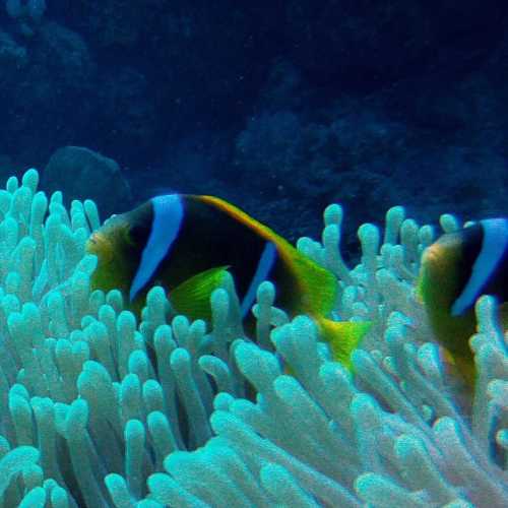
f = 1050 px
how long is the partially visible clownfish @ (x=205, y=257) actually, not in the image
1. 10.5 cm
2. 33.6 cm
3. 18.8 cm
1
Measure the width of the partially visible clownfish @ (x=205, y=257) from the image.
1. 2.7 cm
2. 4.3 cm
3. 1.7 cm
2
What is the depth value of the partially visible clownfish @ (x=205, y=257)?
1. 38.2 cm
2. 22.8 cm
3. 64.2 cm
1
